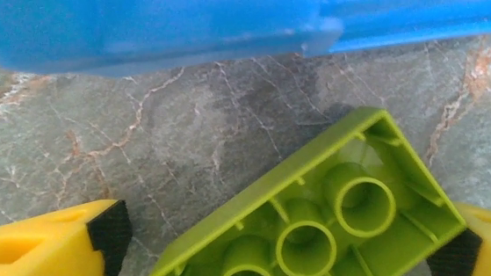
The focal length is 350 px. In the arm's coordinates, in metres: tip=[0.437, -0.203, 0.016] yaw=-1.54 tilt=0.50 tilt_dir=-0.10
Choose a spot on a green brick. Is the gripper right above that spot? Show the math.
Green brick: at (312, 220)
Going straight down, the gripper lands at: (276, 216)
Offset right in the image ≈ 0.007 m
Offset up in the image ≈ 0.006 m
Image right, in the arm's axes = (cos(yaw), sin(yaw)) = (cos(-1.54), sin(-1.54)) = (0.031, -1.000)
Image up, in the arm's axes = (-sin(yaw), cos(yaw)) = (1.000, 0.031)
Move = offset right × image right + offset up × image up = 0.007 × (0.031, -1.000) + 0.006 × (1.000, 0.031) = (0.006, -0.007) m
Target = tip + move = (0.437, -0.203) + (0.006, -0.007) = (0.443, -0.210) m
Length of the move = √(0.006² + (-0.007)²) = 0.009 m
Lined up (within 0.02 m)? 0.009 < 0.02, so yes
